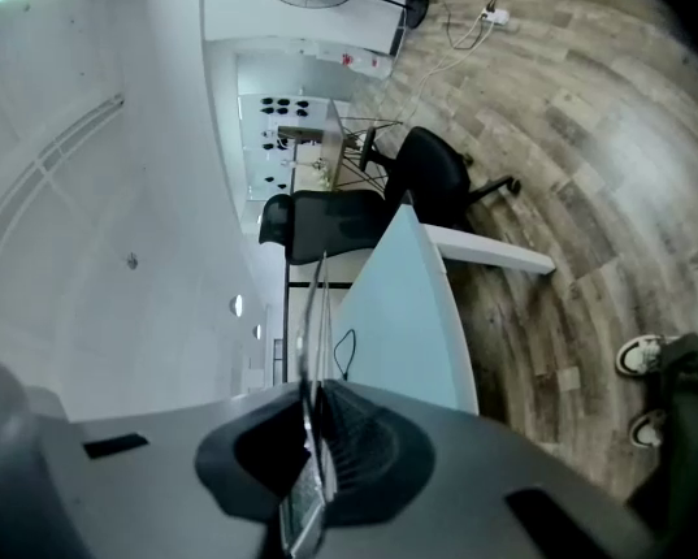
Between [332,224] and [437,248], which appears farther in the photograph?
[332,224]

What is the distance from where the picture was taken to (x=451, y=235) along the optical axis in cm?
43.6

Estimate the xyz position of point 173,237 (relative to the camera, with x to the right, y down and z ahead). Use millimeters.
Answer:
(-3393, -858, 2922)

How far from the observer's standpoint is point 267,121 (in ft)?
11.022

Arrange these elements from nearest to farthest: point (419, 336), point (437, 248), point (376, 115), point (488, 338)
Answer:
1. point (419, 336)
2. point (437, 248)
3. point (488, 338)
4. point (376, 115)

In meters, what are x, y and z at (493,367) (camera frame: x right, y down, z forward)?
(0.759, 0.445, 0.869)

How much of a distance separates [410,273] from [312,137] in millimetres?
2749

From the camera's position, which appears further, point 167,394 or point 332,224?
point 167,394

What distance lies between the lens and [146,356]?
2.038 m

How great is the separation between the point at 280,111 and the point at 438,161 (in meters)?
4.381

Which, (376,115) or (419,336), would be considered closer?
(419,336)

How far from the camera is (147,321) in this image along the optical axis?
218.4 cm

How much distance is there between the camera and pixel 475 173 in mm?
989

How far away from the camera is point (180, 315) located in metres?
3.011

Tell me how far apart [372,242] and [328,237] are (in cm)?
21.6

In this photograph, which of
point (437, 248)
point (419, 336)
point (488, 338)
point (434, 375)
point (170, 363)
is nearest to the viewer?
point (434, 375)

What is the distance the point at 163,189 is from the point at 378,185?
3.434 m

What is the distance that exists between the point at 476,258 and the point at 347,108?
14.309 ft

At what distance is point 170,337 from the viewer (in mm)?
2689

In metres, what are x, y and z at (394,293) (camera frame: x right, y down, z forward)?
(0.101, 0.030, 0.434)

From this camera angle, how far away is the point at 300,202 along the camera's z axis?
1.062 metres

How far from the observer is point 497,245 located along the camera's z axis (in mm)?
499

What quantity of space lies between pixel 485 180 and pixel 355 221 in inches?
30.25
